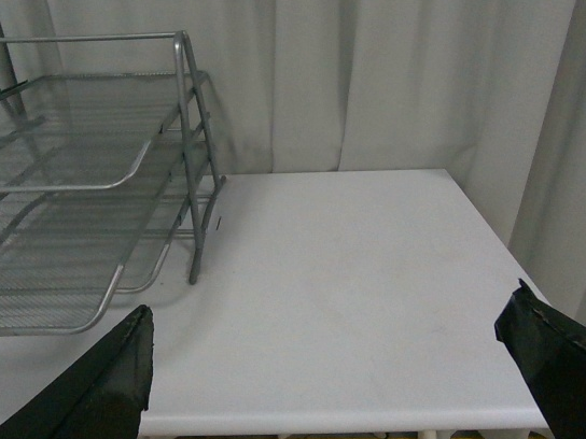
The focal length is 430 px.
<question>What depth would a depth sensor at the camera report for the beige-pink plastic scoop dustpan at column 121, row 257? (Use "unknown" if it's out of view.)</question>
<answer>unknown</answer>
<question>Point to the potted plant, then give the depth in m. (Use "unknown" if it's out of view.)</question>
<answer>unknown</answer>
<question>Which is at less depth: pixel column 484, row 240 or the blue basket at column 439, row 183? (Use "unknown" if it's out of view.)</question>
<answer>unknown</answer>
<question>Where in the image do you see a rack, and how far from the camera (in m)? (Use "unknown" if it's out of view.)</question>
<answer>column 187, row 164, 0.497 m</answer>
